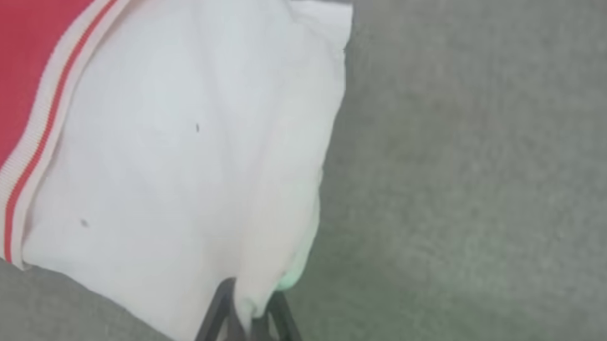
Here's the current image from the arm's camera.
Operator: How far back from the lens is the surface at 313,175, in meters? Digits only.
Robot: 0.127
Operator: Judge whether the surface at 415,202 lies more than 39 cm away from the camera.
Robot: nope
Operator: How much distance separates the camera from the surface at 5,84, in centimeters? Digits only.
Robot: 14.3
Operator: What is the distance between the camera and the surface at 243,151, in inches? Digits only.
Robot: 5.1
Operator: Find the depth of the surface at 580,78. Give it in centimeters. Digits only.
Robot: 16.9
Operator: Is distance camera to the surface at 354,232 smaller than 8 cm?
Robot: nope
